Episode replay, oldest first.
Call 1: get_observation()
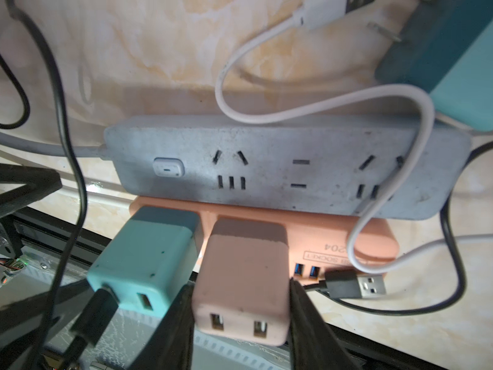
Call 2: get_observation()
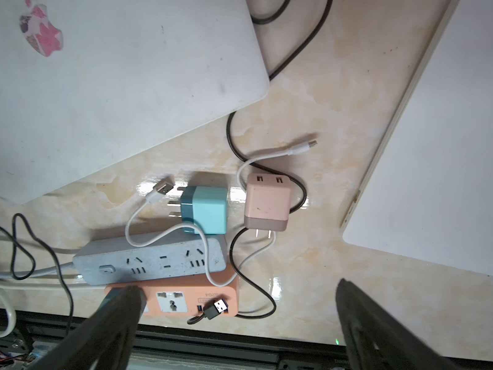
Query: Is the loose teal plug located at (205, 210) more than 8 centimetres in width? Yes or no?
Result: No
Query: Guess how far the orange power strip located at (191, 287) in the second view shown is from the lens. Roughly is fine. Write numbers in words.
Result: Twenty-four centimetres
